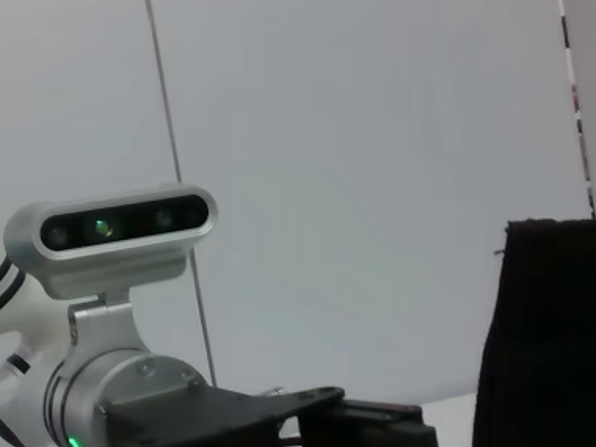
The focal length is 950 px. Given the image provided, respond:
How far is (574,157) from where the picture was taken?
3.092 feet

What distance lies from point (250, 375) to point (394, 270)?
168mm

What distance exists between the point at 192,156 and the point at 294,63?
0.128 meters

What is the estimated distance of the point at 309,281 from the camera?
0.879 m

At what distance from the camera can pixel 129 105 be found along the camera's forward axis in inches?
32.74

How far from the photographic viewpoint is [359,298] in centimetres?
89.1

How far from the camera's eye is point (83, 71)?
821 mm

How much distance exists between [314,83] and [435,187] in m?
0.152

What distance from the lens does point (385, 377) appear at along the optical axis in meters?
0.900

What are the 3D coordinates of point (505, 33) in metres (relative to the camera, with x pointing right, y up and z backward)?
(0.197, 0.181, -0.922)

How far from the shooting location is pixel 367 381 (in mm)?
897

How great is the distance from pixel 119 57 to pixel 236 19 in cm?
11.1

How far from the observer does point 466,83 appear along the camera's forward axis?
914 millimetres

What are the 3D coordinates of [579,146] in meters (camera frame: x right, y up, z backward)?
(0.272, 0.074, -0.943)

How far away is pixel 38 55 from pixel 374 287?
14.53 inches

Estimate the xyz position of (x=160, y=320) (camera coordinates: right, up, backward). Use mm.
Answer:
(-123, -87, -846)

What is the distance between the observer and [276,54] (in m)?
0.865

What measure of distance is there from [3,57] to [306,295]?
342mm
